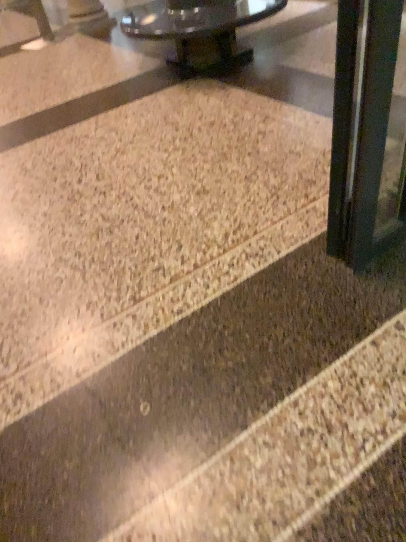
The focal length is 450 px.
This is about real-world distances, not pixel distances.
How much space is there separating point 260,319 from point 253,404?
1.15 ft

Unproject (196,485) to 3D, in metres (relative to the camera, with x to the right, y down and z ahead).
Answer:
(-0.01, 0.60, 1.23)

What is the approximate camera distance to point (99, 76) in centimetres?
417

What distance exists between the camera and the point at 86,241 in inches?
86.1

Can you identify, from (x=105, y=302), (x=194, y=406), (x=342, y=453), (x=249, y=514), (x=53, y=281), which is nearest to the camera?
(x=249, y=514)

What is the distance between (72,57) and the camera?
15.5ft

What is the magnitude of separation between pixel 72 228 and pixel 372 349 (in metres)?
1.55

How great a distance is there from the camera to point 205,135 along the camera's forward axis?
114 inches

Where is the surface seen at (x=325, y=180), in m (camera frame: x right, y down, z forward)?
(0.64, -0.44, 2.31)

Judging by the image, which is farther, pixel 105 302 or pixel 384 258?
pixel 105 302

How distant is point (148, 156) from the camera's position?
277cm

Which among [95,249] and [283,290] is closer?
[283,290]

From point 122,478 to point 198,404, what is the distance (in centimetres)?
31

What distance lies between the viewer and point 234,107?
3.16 m

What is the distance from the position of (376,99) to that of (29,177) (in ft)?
7.18

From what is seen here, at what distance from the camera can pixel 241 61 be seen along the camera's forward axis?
4008mm

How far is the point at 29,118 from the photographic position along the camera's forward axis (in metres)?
3.61

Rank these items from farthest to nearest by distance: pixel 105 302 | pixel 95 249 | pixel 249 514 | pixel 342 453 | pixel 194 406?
pixel 95 249
pixel 105 302
pixel 194 406
pixel 342 453
pixel 249 514

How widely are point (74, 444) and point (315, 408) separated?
29.3 inches

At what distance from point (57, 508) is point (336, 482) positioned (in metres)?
0.76

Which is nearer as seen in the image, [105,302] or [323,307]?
[323,307]

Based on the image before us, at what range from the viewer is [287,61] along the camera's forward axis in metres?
3.81

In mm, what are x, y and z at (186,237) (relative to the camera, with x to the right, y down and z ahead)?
(-75, -132, 2100)
